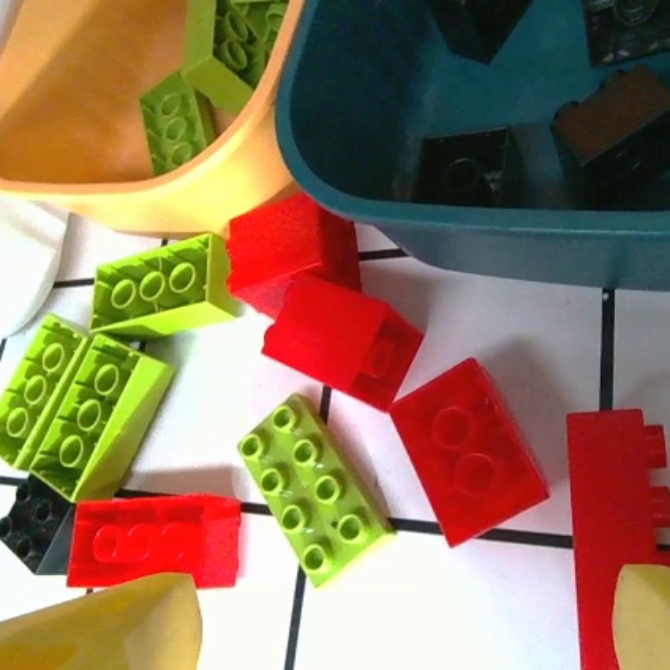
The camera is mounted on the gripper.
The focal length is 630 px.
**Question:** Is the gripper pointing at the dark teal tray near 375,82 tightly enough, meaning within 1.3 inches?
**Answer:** no

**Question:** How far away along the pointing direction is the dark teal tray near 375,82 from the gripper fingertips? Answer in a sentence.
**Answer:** Measured along the approach axis, the fingertips are short of the dark teal tray near 375,82 by 7.1 inches.

